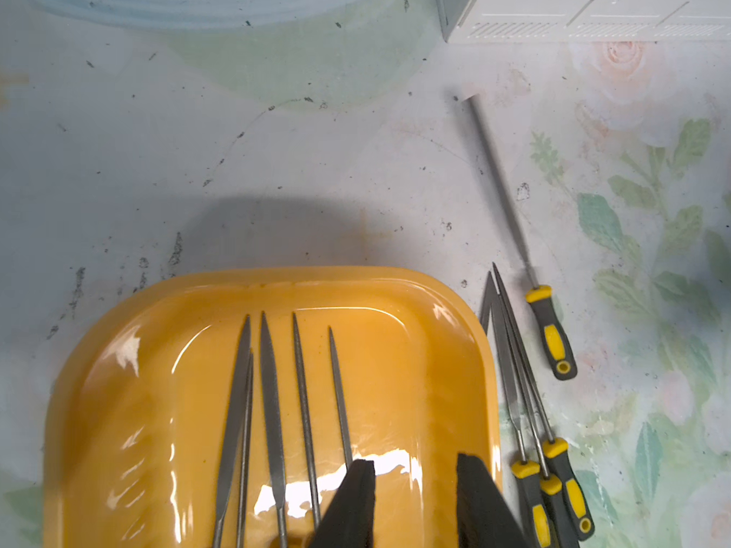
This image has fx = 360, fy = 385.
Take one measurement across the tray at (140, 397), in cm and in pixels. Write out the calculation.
Physical size ≈ 16.6 cm
Edges: (48, 412), (497, 412)
Apparent size = 497 - 48 = 449 px
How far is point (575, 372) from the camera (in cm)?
24.9
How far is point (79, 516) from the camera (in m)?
0.127
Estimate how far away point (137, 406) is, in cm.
16.6
